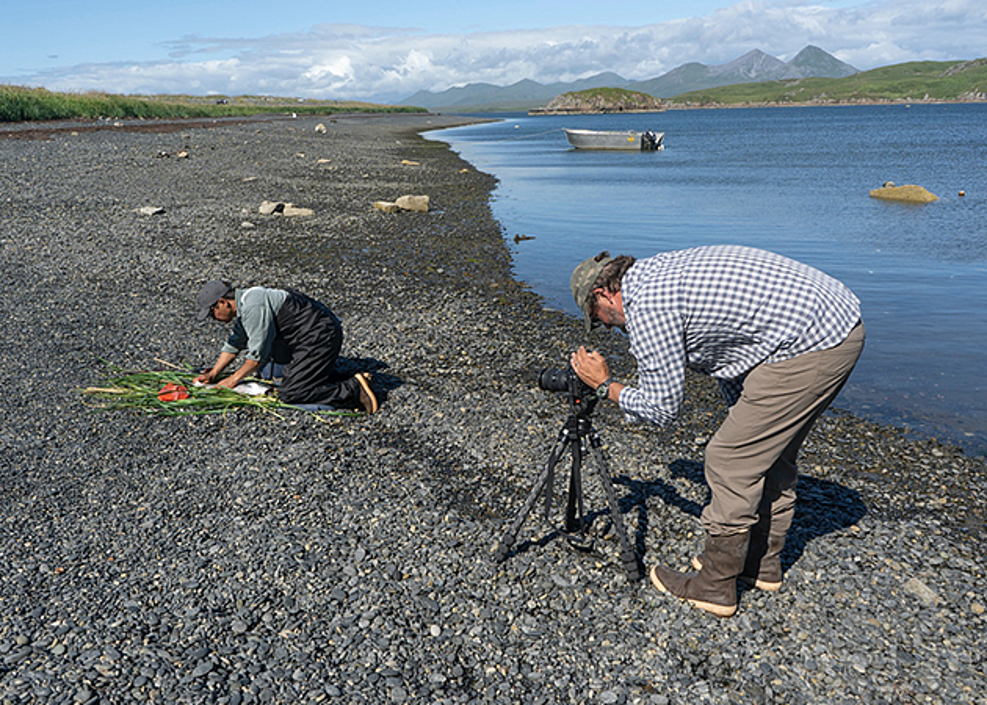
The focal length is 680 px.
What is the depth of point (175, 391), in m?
8.734
